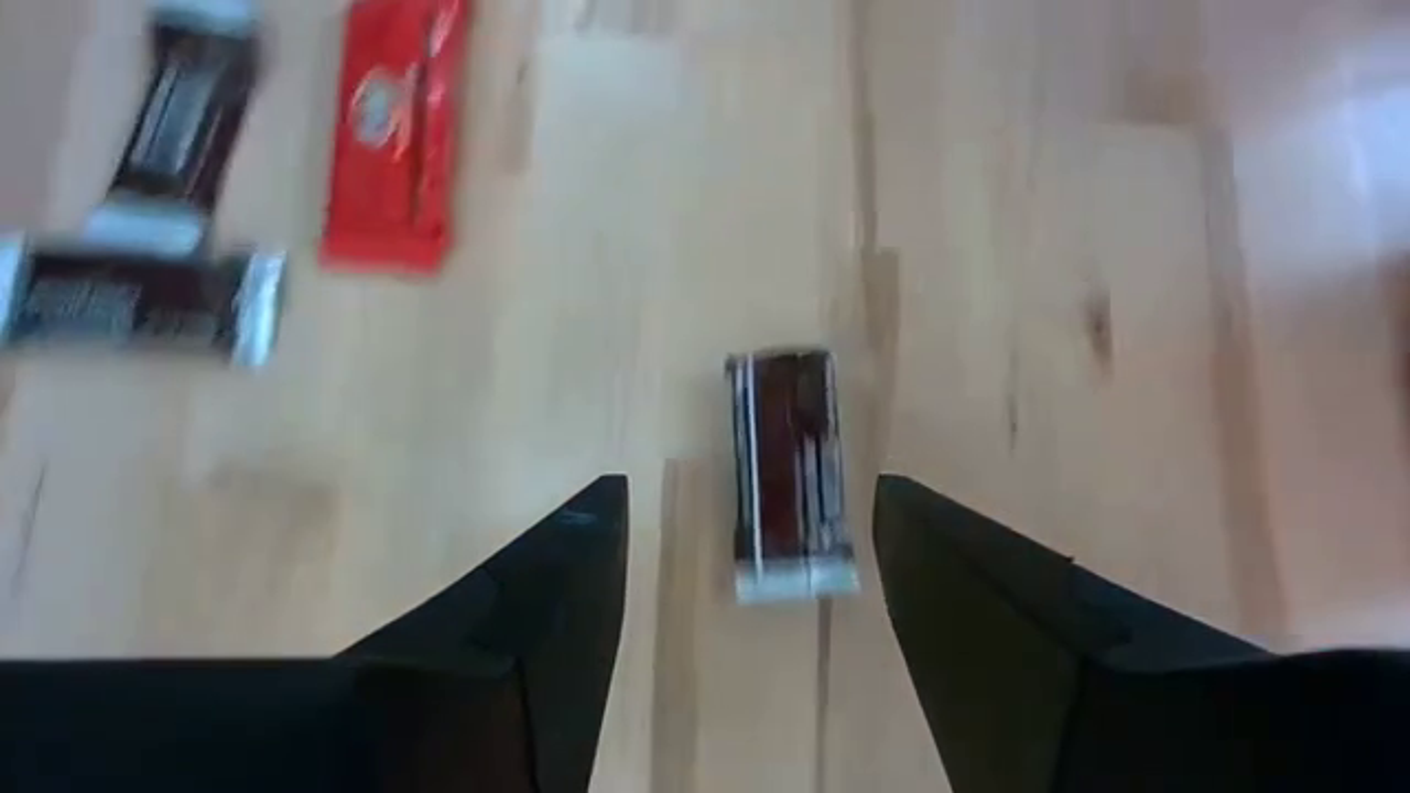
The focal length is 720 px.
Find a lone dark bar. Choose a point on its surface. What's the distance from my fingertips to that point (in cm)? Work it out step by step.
Where the fingertips would meet: pixel (772, 513), depth ≈ 10.9 cm
Lone dark bar: pixel (792, 468), depth ≈ 19.6 cm
Forward = object depth - fingertip depth = 19.6 - 10.9 = 8.7 cm
Right of the fingertips ≈ 1.4 cm
Down from the fingertips ≈ 0.2 cm
Distance = √(forward² + right² + down²) = √(8.7² + 1.4² + 0.2²) = 8.8 cm
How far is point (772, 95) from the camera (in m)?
0.223
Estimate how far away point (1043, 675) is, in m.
0.066
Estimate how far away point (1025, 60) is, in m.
0.231
